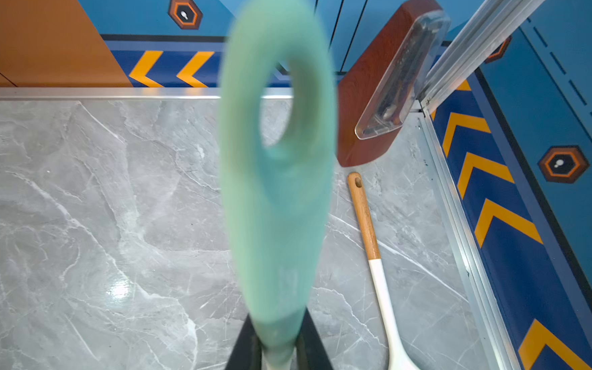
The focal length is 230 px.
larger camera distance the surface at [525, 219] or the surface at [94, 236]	The surface at [525, 219]
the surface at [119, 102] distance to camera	36.9 cm
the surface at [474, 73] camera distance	41.5 cm
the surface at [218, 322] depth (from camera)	27.6 cm
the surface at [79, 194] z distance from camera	30.5 cm
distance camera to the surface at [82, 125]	34.4 cm
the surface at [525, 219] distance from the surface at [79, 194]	64.1 cm
